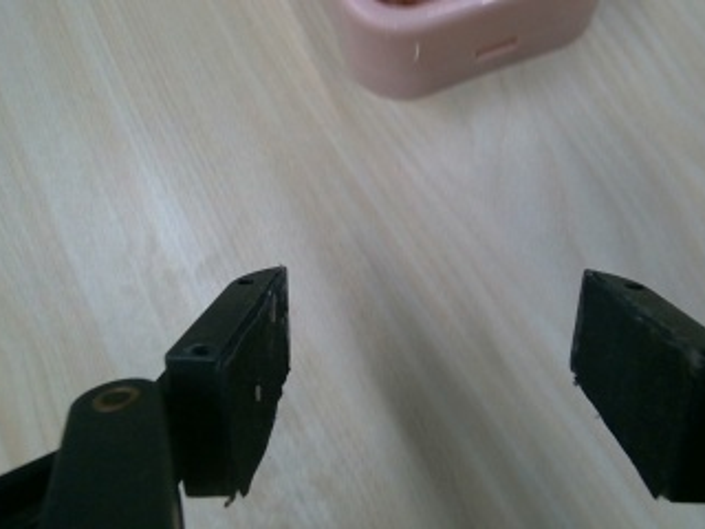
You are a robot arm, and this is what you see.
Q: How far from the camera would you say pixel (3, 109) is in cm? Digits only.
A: 17.5
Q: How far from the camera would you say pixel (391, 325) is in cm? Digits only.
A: 14.6
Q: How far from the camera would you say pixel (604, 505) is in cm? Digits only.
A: 13.1
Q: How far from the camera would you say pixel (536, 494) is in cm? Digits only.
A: 13.4
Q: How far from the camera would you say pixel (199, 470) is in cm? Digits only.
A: 7.1
